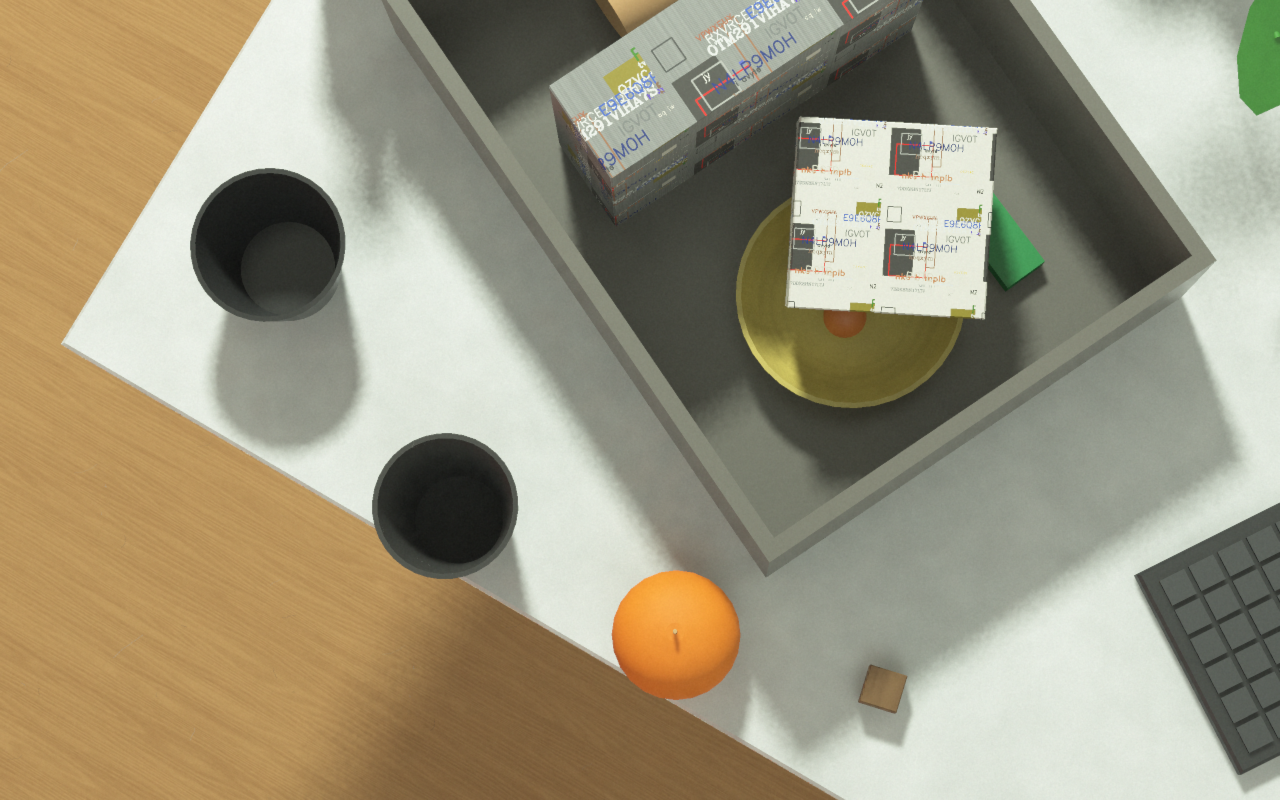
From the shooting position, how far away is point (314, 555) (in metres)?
2.34

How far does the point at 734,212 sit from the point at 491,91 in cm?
16.5

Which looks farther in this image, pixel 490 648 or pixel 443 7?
pixel 490 648

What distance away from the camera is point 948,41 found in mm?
1723

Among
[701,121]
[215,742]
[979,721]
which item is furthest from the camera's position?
[215,742]

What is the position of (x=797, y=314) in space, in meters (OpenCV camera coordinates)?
(0.094, -0.051, 1.699)

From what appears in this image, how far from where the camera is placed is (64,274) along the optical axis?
7.791ft

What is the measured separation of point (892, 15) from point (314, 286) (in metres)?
0.38

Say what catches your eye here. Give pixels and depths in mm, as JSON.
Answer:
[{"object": "block", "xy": [882, 689], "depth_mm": 1653}]

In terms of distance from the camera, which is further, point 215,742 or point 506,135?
point 215,742

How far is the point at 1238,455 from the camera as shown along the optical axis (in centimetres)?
168.8

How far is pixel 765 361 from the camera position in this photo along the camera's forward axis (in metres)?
1.66

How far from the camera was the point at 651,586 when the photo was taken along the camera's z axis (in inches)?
64.23

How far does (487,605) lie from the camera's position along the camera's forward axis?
2329 millimetres

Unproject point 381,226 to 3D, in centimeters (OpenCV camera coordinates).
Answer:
(-15.6, -10.5, 172.1)

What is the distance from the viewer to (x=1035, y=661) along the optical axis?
1.68 meters

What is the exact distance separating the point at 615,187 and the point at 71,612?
92.5cm

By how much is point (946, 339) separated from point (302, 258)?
15.28 inches
